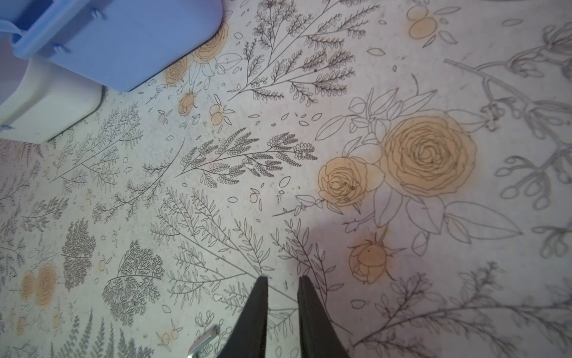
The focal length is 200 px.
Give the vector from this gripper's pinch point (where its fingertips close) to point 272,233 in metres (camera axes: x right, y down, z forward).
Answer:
(-0.006, -0.016, 0.028)

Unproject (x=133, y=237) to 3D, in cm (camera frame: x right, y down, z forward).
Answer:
(-12.7, 5.1, 17.0)

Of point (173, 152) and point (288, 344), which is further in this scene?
point (173, 152)

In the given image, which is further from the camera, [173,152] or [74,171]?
[74,171]

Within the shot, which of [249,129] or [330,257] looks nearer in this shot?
[330,257]

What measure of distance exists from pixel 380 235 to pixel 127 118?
0.802 ft

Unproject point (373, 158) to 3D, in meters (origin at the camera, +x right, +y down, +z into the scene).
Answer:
(0.048, -0.008, 0.108)

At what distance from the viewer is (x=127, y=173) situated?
0.19 metres

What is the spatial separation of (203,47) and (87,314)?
0.24 metres

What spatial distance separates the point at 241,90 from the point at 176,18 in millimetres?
68

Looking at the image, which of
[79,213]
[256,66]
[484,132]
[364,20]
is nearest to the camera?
[484,132]

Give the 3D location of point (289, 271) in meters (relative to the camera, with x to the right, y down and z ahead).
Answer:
(0.003, 0.052, 0.115)

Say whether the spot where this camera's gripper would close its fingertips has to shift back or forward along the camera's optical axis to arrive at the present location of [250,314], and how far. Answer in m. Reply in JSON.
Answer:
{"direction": "back", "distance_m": 0.025}

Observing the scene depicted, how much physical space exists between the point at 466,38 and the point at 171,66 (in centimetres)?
21.7

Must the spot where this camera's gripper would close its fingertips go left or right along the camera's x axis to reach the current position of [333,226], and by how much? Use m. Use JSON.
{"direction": "right", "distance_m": 0.029}

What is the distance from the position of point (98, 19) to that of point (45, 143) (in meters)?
0.24

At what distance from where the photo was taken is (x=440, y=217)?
0.09 m

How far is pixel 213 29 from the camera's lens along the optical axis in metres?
0.16

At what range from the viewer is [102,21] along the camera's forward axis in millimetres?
138

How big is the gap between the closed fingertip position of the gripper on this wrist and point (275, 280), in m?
0.02

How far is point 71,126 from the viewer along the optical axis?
0.811 feet

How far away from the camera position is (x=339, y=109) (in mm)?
119

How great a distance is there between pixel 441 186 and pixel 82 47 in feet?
0.83

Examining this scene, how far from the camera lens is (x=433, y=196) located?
0.10 metres

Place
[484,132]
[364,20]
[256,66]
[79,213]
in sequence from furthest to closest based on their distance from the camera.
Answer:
1. [79,213]
2. [256,66]
3. [364,20]
4. [484,132]

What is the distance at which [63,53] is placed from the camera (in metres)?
0.15

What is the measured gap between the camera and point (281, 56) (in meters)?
0.14
